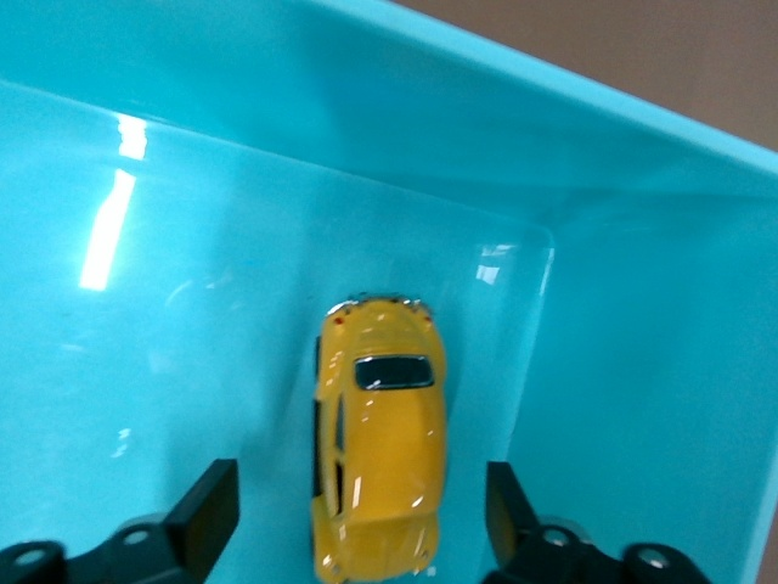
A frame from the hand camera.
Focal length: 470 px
left or right from the gripper to the turquoise bin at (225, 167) = left
the yellow beetle car offset from gripper (L/R) (centimeters; use signs: + is right) = +0.7
the yellow beetle car above/below tool axis (wrist cam) (centimeters; count down as positive) = -3.4
